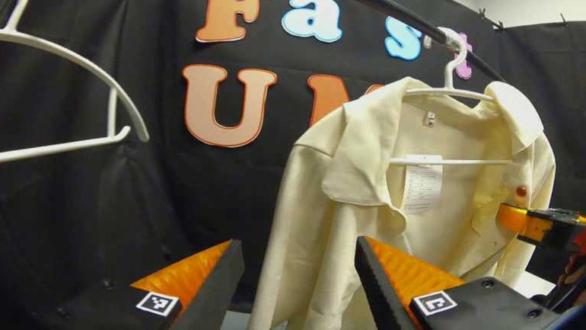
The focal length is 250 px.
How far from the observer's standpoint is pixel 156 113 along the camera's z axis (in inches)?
32.81

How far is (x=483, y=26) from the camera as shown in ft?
2.909

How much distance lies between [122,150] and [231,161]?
0.443m

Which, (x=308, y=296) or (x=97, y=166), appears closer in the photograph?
(x=308, y=296)

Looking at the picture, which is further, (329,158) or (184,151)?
(184,151)

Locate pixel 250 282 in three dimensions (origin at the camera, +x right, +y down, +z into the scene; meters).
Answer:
(-0.205, 0.656, 1.051)

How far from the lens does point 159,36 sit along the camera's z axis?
0.727m

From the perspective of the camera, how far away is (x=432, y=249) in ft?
0.962

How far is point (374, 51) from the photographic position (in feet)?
2.744

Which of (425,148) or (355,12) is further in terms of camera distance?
(355,12)

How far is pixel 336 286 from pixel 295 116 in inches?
27.12

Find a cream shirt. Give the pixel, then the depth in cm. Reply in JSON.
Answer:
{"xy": [421, 190], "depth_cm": 27.2}

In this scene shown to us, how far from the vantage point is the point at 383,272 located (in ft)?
0.334

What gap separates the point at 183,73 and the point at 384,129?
0.793 meters

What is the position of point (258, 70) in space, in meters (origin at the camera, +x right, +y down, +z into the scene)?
(-0.124, -0.371, 0.784)

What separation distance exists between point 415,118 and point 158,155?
929mm

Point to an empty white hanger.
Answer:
(41,83)

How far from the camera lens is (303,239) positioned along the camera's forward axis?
0.294 m

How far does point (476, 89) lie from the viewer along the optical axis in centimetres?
94.6
